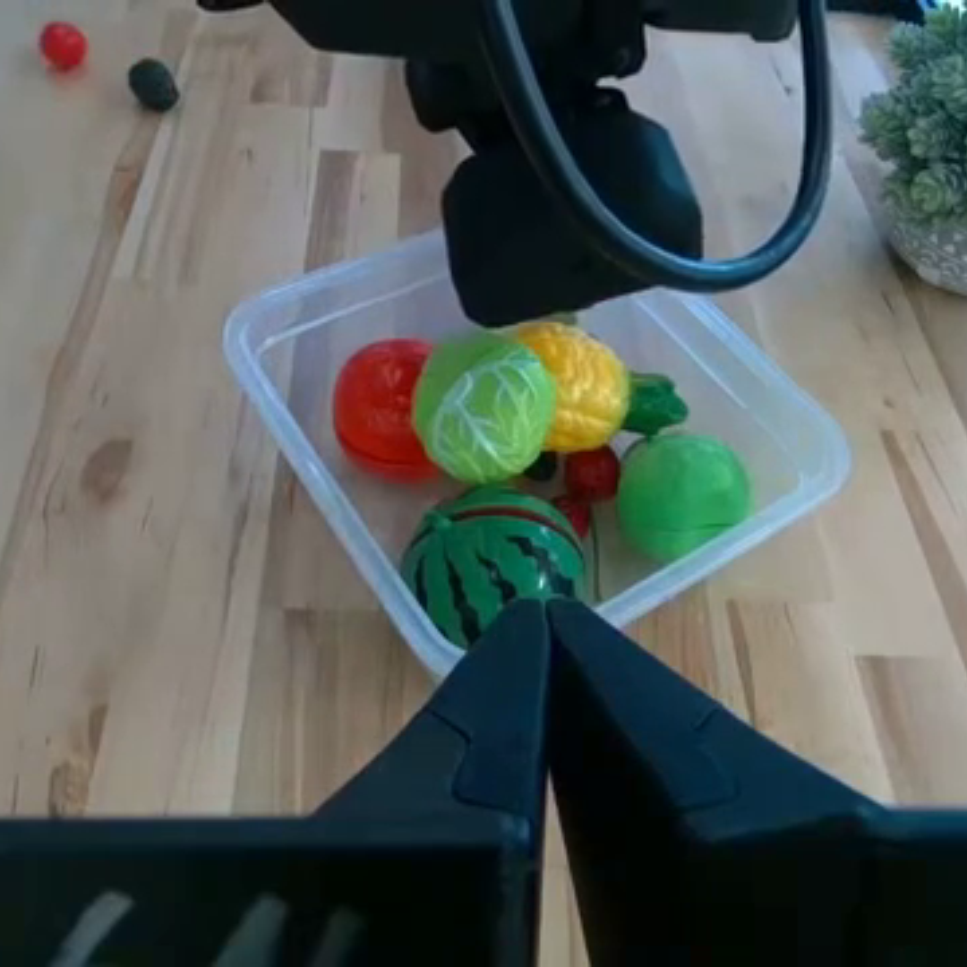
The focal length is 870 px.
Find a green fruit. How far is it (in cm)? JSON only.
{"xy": [487, 388], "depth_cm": 28.5}
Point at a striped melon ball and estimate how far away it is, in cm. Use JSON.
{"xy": [492, 551], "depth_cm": 27.5}
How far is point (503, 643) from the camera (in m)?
0.090
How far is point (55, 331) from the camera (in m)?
0.403
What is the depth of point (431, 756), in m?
0.066
